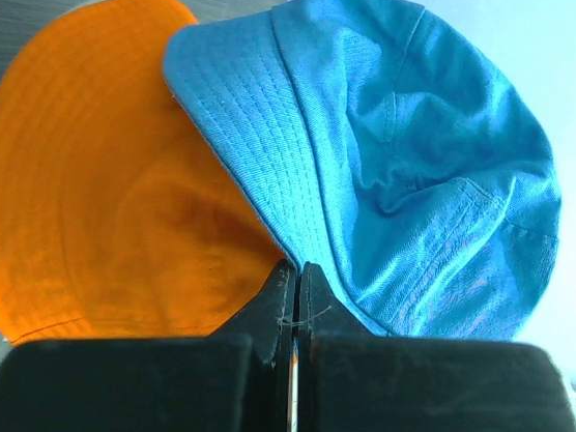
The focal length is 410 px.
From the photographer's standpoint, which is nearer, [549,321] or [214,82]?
[214,82]

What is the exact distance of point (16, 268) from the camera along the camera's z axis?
19.2 centimetres

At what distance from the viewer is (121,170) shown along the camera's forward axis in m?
0.19

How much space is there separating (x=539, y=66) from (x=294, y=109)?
2.276 feet

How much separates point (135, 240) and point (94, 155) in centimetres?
4.6

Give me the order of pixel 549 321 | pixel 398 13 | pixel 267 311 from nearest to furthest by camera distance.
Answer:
1. pixel 267 311
2. pixel 398 13
3. pixel 549 321

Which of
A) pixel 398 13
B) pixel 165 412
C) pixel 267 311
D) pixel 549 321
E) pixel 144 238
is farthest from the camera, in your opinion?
pixel 549 321

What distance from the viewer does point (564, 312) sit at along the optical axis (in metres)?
0.77

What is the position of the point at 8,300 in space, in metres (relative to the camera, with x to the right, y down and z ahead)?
(-0.133, 0.041, 0.195)

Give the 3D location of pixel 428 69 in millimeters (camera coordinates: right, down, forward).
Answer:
(77, -80, 219)

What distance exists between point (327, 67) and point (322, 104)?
0.068ft

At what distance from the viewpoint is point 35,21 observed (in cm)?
29.7

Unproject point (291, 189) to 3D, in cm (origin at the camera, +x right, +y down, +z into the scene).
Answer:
(0.1, -1.0, 15.5)

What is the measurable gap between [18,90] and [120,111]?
0.156 ft

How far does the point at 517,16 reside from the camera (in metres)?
0.66

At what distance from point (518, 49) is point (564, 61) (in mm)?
75

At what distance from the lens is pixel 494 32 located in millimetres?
679

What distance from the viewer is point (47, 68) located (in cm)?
19.4

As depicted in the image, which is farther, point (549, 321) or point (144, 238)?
point (549, 321)

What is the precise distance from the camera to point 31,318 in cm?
19.9

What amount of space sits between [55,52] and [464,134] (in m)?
0.21

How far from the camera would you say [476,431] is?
0.095 ft

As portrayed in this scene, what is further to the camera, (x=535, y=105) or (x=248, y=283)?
(x=535, y=105)
